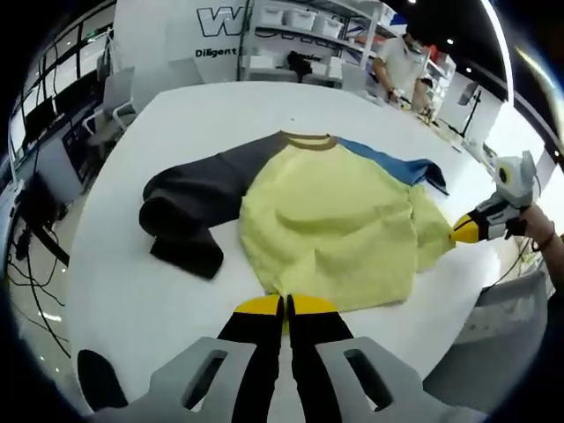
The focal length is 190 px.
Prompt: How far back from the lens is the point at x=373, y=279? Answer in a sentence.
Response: From the viewpoint of this photo, the point at x=373, y=279 is 6.4 in away.

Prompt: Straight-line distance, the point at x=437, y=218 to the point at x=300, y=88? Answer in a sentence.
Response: Measured in 3D, the distance from the point at x=437, y=218 to the point at x=300, y=88 is 34.3 in.

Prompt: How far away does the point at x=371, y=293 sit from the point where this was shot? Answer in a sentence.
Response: Seen from the camera, the point at x=371, y=293 lies at a depth of 6.4 in.

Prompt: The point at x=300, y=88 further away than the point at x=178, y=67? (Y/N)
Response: N.

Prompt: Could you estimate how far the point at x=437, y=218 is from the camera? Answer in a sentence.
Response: The depth of the point at x=437, y=218 is 7.7 in.

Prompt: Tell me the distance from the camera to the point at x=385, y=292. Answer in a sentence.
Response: The estimated depth of the point at x=385, y=292 from the camera is 6.4 in.

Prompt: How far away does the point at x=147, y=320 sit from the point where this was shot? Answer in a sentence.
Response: The camera's distance to the point at x=147, y=320 comes out to 4.9 in.

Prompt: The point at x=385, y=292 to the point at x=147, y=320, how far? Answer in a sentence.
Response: Measured point to point, the point at x=385, y=292 and the point at x=147, y=320 are 9.8 in apart.

